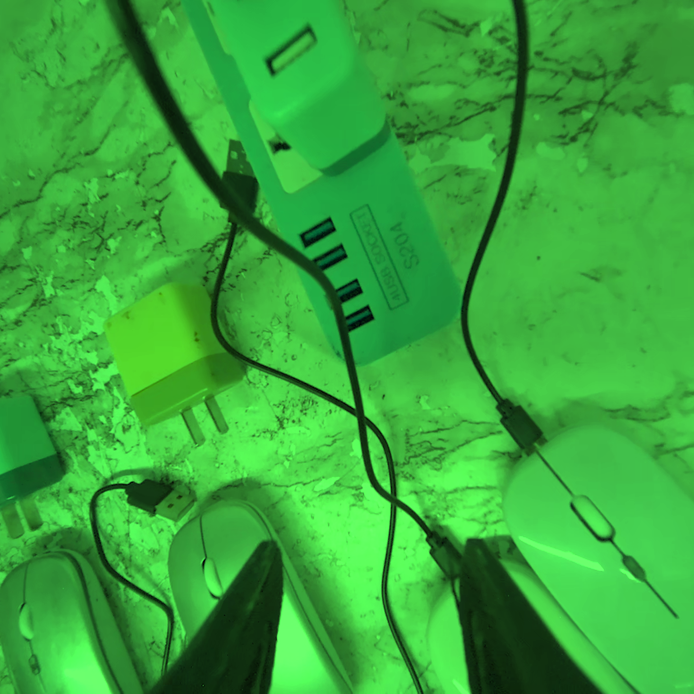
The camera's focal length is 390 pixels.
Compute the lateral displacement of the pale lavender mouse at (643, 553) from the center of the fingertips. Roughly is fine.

101 mm to the right.

